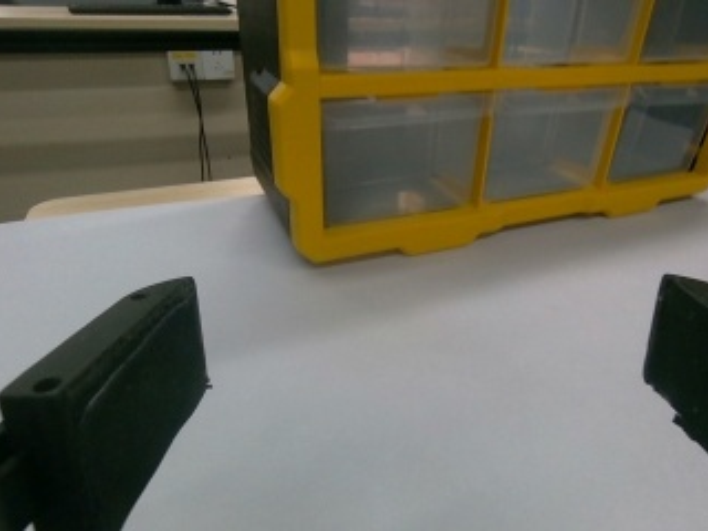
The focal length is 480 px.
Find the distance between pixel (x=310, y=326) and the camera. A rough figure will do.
0.26 meters

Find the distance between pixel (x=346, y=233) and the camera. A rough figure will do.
0.31 meters

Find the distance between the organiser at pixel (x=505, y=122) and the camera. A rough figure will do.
0.33 meters

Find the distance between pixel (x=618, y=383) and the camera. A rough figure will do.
0.23 meters

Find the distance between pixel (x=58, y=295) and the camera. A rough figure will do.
0.29 meters

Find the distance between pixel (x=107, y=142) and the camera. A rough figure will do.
1.20 meters

